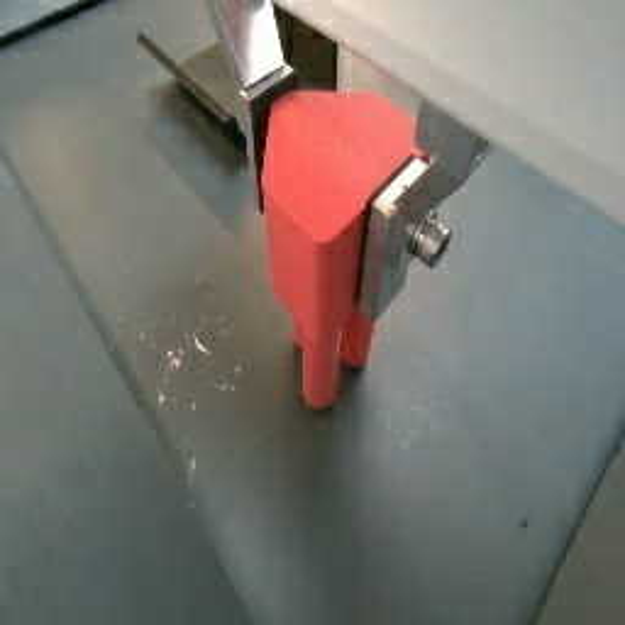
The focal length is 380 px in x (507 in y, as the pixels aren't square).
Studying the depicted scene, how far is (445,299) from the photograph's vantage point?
223mm

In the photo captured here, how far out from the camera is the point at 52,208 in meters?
0.266

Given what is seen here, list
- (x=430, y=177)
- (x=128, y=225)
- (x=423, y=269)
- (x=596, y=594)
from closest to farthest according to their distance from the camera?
1. (x=430, y=177)
2. (x=596, y=594)
3. (x=423, y=269)
4. (x=128, y=225)

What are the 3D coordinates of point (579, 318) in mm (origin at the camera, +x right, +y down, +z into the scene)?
(156, 3, 214)

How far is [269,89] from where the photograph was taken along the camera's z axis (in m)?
0.138

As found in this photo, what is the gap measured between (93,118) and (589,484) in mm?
383

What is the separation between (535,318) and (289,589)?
6.75 inches

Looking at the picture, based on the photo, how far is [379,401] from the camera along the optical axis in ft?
0.643

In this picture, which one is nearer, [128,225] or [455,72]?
[455,72]

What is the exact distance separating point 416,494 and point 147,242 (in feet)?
0.646

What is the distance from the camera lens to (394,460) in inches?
7.19

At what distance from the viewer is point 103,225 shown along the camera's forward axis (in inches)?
10.14

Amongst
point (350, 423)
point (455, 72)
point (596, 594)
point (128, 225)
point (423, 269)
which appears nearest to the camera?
point (455, 72)

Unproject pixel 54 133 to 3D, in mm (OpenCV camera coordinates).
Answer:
(-203, -109, 306)

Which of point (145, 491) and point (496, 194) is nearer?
point (145, 491)

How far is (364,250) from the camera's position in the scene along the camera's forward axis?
13.2 cm

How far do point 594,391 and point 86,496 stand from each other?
9.40 inches

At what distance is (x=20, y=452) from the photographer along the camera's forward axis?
0.140m

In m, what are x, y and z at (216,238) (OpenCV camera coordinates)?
(-0.058, -0.037, 0.249)

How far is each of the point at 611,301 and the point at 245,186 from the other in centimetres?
23.5

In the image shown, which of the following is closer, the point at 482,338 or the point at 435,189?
the point at 435,189

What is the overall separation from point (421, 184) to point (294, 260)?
0.045 metres

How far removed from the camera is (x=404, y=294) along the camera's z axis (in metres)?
0.225
